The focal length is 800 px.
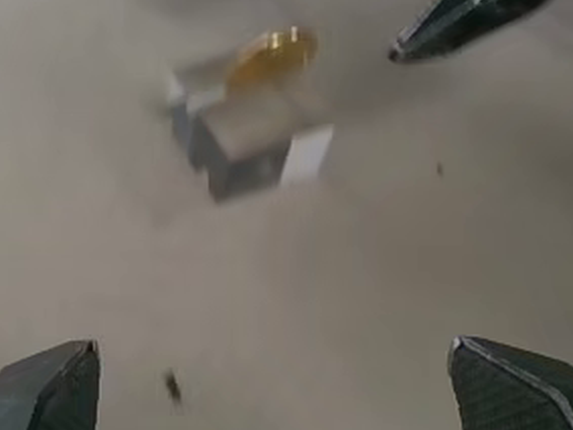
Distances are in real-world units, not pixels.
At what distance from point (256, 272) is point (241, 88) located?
2.18 inches

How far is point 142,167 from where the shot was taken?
213 millimetres

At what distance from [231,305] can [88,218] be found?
4.3cm

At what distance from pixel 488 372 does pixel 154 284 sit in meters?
0.11

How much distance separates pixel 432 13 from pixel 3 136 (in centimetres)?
11.4

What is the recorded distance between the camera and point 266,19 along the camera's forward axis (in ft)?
0.84

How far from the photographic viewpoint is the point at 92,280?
0.19 m

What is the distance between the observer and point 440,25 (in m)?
0.21

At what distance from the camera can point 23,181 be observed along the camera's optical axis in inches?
7.92

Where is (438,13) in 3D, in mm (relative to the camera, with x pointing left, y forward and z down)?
(-37, 212, -50)

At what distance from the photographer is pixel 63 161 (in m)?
0.21

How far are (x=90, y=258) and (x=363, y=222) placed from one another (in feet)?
0.24

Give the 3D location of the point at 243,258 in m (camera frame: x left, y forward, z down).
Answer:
(0.011, 0.204, 0.011)

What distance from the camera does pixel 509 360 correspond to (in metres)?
0.09

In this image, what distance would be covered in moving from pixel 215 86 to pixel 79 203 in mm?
51

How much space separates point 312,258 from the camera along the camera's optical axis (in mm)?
209

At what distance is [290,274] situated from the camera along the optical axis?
204 millimetres

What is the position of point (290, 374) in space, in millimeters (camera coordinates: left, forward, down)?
(-1, 185, 37)
